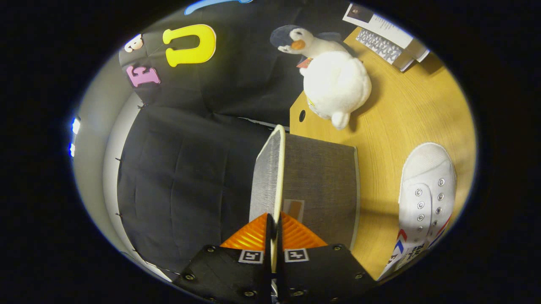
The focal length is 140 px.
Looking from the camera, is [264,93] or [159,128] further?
[159,128]

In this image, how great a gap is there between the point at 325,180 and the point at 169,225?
3.689 feet

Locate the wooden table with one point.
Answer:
[406,122]

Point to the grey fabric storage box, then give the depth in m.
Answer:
[321,185], 0.180 m

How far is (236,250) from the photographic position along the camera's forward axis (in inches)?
2.63

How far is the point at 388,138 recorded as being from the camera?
0.592 ft

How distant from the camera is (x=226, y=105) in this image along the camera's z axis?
84.7cm

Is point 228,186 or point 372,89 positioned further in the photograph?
point 228,186

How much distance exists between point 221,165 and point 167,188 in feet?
1.558

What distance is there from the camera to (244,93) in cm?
70.6

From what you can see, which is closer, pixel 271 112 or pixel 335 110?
pixel 335 110

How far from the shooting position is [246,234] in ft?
0.312

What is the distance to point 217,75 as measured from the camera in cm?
55.5

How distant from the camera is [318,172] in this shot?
185mm

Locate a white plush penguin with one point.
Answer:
[334,80]

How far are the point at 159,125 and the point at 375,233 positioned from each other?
54.71 inches

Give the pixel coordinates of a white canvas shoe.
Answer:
[427,190]

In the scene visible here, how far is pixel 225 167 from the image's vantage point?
35.57 inches

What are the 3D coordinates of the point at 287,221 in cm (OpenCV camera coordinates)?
(1.2, 7.0, 11.9)

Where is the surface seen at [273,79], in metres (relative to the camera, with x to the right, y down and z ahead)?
(-0.007, -0.435, 0.570)

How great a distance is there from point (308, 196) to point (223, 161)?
2.760ft
